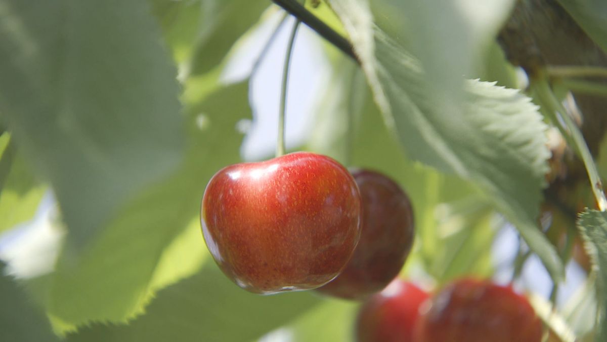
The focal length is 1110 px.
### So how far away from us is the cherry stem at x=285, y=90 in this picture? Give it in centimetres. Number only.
18.6

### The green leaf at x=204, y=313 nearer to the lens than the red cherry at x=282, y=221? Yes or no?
no

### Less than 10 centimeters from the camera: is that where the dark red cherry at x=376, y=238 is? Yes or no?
no

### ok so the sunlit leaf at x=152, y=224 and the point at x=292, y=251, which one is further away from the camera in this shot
sunlit leaf at x=152, y=224

